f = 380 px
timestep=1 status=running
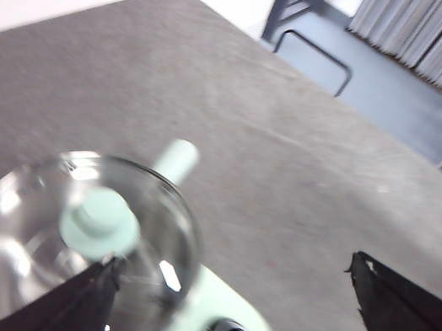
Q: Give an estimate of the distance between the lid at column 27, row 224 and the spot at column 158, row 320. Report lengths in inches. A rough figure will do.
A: Around 5 in
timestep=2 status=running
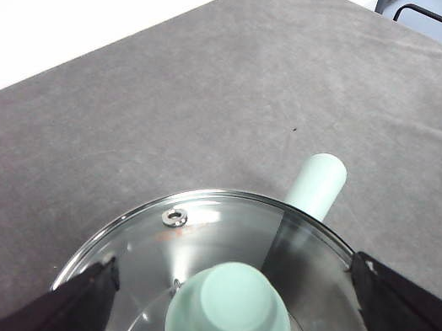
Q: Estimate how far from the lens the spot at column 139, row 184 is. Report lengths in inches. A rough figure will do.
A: Around 16 in
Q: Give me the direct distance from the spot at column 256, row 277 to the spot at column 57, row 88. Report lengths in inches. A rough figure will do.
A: Around 17 in
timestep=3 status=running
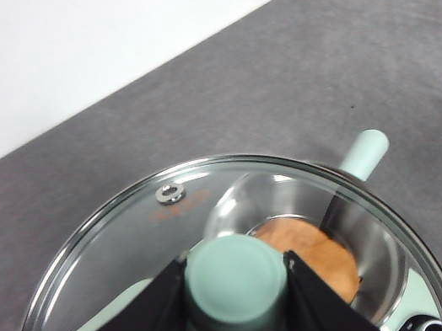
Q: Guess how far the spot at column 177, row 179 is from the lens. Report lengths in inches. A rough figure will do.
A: Around 7 in
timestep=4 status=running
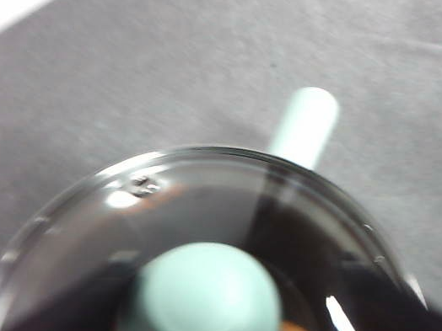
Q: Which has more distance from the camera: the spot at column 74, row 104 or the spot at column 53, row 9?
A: The spot at column 53, row 9
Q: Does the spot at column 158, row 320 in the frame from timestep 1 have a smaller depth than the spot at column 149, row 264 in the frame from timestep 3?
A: No
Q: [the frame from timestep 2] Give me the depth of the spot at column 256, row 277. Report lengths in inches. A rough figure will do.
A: Around 6 in
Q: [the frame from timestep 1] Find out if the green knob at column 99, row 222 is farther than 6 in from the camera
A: Yes
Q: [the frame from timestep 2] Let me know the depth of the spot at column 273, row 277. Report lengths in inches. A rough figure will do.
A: Around 8 in
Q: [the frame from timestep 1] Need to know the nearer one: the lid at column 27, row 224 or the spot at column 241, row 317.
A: The lid at column 27, row 224
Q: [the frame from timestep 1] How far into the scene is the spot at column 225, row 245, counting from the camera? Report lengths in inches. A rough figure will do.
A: Around 19 in
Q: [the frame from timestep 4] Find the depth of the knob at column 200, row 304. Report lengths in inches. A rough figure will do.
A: Around 4 in
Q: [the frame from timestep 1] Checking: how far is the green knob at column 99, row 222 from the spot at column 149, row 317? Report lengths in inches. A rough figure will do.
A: Around 3 in
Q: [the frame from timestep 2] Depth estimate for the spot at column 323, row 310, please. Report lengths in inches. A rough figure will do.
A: Around 7 in
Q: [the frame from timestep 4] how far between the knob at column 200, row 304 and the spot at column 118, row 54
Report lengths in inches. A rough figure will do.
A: Around 15 in
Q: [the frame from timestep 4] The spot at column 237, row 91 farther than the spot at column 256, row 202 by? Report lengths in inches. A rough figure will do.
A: Around 9 in
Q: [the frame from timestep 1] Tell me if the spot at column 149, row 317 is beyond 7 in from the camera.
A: Yes
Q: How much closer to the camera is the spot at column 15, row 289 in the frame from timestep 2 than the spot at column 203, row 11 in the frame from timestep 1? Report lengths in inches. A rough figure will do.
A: 22 in
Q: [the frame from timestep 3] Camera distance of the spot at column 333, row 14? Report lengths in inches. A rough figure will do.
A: Around 28 in
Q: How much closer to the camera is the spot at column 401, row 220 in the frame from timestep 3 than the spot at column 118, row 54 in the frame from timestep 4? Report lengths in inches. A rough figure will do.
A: 11 in
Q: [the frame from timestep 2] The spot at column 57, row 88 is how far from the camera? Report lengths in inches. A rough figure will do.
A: Around 19 in
